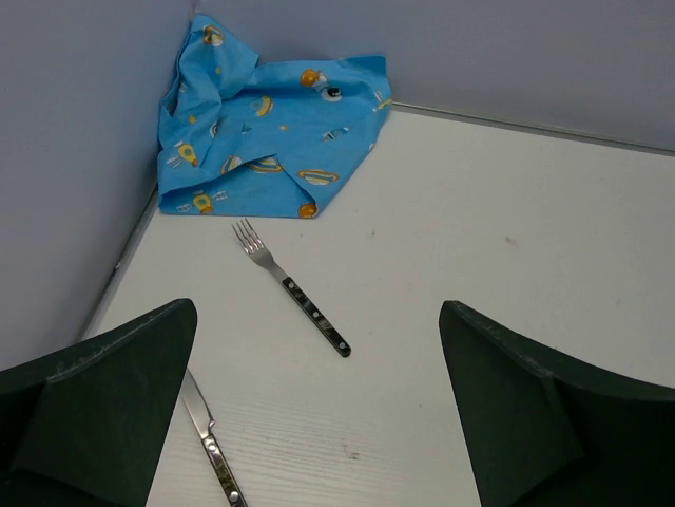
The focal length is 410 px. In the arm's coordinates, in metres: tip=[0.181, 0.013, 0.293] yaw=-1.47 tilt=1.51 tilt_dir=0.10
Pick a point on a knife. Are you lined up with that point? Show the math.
Knife: pixel (191, 393)
Going straight down, the gripper lands at: (299, 459)
Gap right in the picture ~ -0.109 m
Gap up in the picture ~ 0.056 m
Picture right, in the arm's axes = (cos(yaw), sin(yaw)) = (cos(-1.47), sin(-1.47)) = (0.101, -0.995)
Picture up, in the arm's axes = (-sin(yaw), cos(yaw)) = (0.995, 0.101)
Move = gap right * picture right + gap up * picture up = -0.109 * (0.101, -0.995) + 0.056 * (0.995, 0.101) = (0.045, 0.114) m
Target = tip + move = (0.181, 0.013) + (0.045, 0.114) = (0.226, 0.127) m
Length of the move = sqrt(0.045**2 + 0.114**2) = 0.123 m
Lined up (within 0.02 m)? 0.123 >= 0.02, so no
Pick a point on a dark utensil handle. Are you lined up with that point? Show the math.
Dark utensil handle: pixel (301, 298)
Going straight down, the gripper lands at: (299, 459)
Gap right in the picture ~ -0.007 m
Gap up in the picture ~ 0.167 m
Picture right, in the arm's axes = (cos(yaw), sin(yaw)) = (cos(-1.47), sin(-1.47)) = (0.101, -0.995)
Picture up, in the arm's axes = (-sin(yaw), cos(yaw)) = (0.995, 0.101)
Move = gap right * picture right + gap up * picture up = -0.007 * (0.101, -0.995) + 0.167 * (0.995, 0.101) = (0.165, 0.024) m
Target = tip + move = (0.181, 0.013) + (0.165, 0.024) = (0.346, 0.037) m
Length of the move = sqrt(0.165**2 + 0.024**2) = 0.167 m
Lined up (within 0.02 m)? 0.167 >= 0.02, so no
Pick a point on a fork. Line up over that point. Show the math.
Fork: pixel (254, 247)
Going straight down, the gripper lands at: (299, 459)
Gap right in the picture ~ -0.068 m
Gap up in the picture ~ 0.238 m
Picture right, in the arm's axes = (cos(yaw), sin(yaw)) = (cos(-1.47), sin(-1.47)) = (0.101, -0.995)
Picture up, in the arm's axes = (-sin(yaw), cos(yaw)) = (0.995, 0.101)
Move = gap right * picture right + gap up * picture up = -0.068 * (0.101, -0.995) + 0.238 * (0.995, 0.101) = (0.230, 0.092) m
Target = tip + move = (0.181, 0.013) + (0.230, 0.092) = (0.411, 0.105) m
Length of the move = sqrt(0.230**2 + 0.092**2) = 0.248 m
Lined up to begin with (within 0.02 m)? 0.248 >= 0.02, so no
